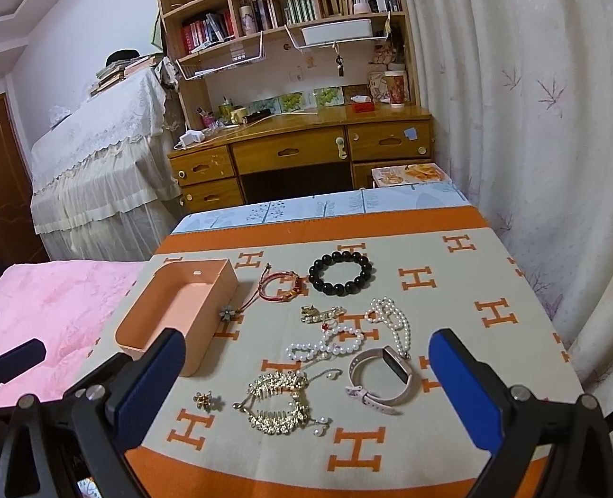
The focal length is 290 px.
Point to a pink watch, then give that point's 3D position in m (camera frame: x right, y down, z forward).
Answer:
(379, 377), at (0.074, 0.131, 0.269)

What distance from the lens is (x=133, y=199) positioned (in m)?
1.276

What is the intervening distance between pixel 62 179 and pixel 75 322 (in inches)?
53.56

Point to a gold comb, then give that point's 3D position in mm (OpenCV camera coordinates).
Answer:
(280,401), at (-26, 156, 268)

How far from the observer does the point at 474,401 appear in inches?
2.83

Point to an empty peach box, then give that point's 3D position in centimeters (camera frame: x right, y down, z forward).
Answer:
[174, 308], at (-20.7, 9.4, 41.5)

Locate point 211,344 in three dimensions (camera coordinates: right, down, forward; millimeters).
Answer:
(-122, 124, 347)

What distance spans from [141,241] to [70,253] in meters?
0.776

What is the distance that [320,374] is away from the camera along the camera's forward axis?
286mm

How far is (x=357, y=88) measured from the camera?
1.399m

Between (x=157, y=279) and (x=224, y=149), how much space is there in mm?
900

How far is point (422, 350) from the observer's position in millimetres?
283

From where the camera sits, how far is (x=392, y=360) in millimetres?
264

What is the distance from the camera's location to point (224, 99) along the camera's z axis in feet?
4.948

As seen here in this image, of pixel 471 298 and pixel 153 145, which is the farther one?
pixel 153 145

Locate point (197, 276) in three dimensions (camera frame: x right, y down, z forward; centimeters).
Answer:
(-17.6, 4.6, 44.6)

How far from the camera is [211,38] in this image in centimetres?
118.7

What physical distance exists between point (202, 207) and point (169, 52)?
86.4cm
